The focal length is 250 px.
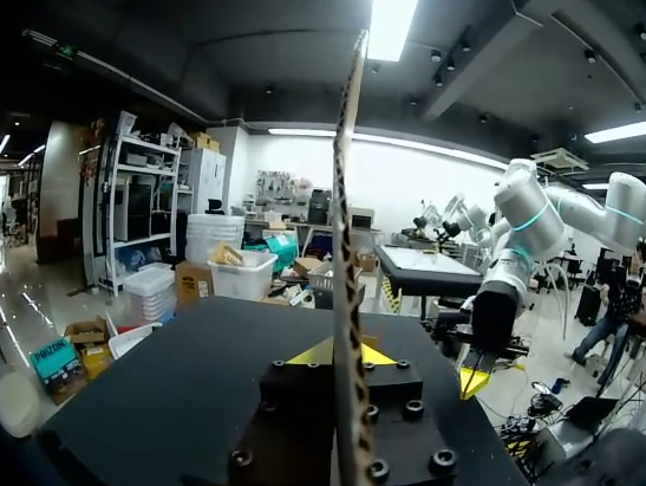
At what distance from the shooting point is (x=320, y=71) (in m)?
3.417

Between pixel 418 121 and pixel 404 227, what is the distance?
2148 mm

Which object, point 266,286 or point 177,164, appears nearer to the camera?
point 266,286

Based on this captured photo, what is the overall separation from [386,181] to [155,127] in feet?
15.137

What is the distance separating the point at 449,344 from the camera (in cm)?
167.1

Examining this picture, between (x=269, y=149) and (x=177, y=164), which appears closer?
(x=177, y=164)

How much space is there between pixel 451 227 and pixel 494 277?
42.83 inches

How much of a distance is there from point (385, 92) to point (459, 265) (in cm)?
363.5

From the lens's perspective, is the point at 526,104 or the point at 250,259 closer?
the point at 250,259

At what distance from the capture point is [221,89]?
12.551 ft

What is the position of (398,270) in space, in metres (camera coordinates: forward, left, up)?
(1.380, -0.432, -0.155)

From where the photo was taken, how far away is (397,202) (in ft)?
15.686

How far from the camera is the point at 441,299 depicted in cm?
208.0

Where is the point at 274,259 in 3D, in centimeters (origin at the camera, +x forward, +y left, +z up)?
(142.8, 28.1, -9.4)

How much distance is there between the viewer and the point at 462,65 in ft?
6.716

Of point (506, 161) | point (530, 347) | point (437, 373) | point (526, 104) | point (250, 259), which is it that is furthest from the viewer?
point (506, 161)

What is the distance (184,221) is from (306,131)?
291.7cm

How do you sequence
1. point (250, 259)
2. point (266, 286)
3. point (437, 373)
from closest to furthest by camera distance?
point (437, 373), point (250, 259), point (266, 286)

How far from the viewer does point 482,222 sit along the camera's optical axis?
123.0 centimetres

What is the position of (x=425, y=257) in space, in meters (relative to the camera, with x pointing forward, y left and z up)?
(1.861, -0.813, -0.110)

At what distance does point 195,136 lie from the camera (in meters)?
3.530

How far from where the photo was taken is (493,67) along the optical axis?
218.6cm

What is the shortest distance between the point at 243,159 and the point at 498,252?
5.149 metres
